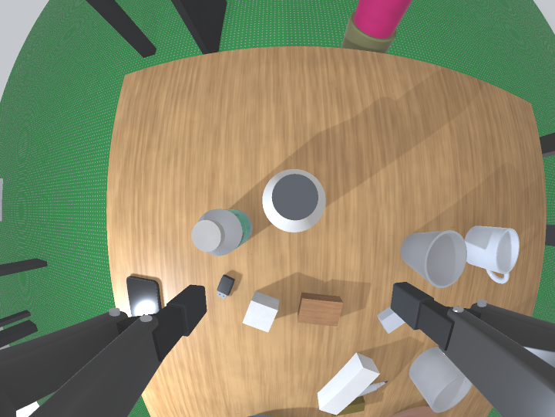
Q1. Based on this photo, what's the distance between the bottle at (221, 231) and the cup at (439, 258)?
(1) 19.5 in
(2) 6.7 in
(3) 11.5 in
(4) 33.2 in
A1. 3

Q2. How much distance separates the camera from the block at (261, 311)?
(1) 33.6 in
(2) 15.9 in
(3) 23.1 in
(4) 10.9 in
A2. 4

Q3. Depth of the plug at (225, 286) from the viewer?
(1) 5.9 in
(2) 12.1 in
A3. 2

Q4. Give the depth of the cup at (439, 258) relative to the camera.
(1) 10.3 in
(2) 19.0 in
A4. 1

Q5. Please report the distance between the lens and the bottle at (221, 231).
(1) 3.9 in
(2) 1.8 in
(3) 17.6 in
(4) 8.2 in
A5. 4

Q6. Has the spot at (204, 144) got more than 5.3 in of space between it and the camera?
(1) No
(2) Yes
A6. 2

